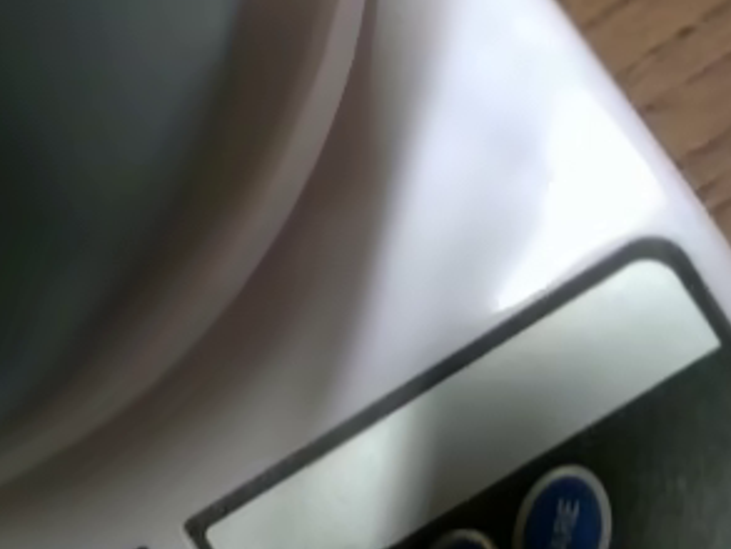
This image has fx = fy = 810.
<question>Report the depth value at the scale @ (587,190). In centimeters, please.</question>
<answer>Roughly 9.6 centimeters from the viewpoint.</answer>
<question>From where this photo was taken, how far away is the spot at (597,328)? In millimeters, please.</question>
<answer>94 millimeters or so.</answer>
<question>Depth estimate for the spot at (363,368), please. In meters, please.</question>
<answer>Close to 0.097 meters.</answer>
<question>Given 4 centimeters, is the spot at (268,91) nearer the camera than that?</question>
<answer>No</answer>
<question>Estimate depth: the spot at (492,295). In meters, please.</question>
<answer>The camera is 0.096 meters from the spot at (492,295).</answer>
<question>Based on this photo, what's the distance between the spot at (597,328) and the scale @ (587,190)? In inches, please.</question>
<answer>roughly 0.6 inches</answer>
